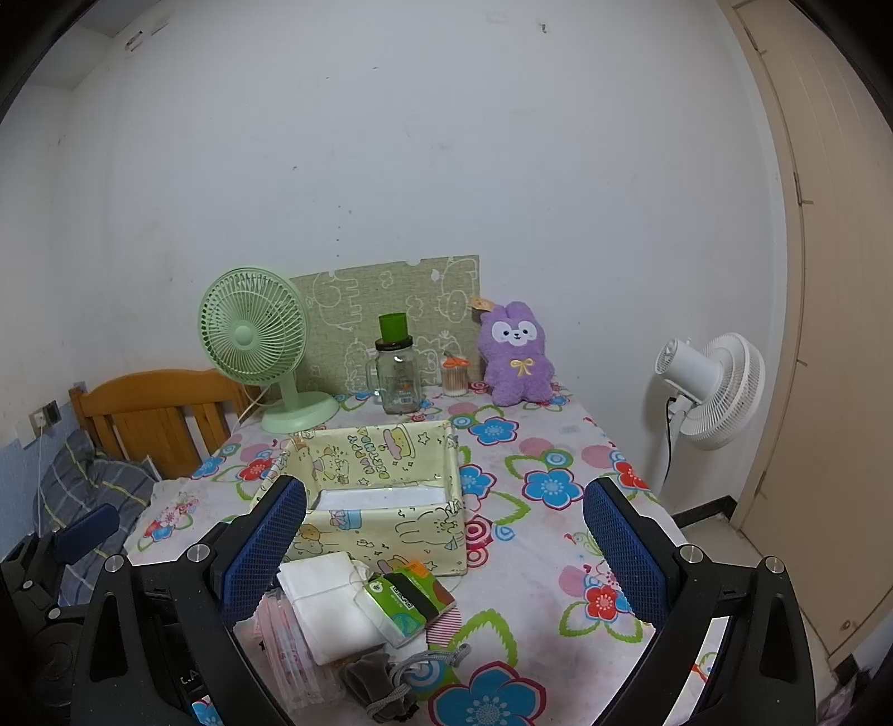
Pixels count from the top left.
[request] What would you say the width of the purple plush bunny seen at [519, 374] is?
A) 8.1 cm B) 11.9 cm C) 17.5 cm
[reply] B) 11.9 cm
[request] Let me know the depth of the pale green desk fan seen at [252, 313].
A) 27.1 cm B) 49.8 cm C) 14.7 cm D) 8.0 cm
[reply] B) 49.8 cm
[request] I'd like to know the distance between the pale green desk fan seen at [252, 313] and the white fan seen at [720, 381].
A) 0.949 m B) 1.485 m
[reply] A) 0.949 m
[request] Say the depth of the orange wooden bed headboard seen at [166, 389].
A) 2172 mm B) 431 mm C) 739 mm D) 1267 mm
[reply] C) 739 mm
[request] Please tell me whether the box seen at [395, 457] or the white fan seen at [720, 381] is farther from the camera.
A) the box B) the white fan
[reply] B) the white fan
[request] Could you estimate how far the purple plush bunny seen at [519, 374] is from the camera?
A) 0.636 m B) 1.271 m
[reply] A) 0.636 m
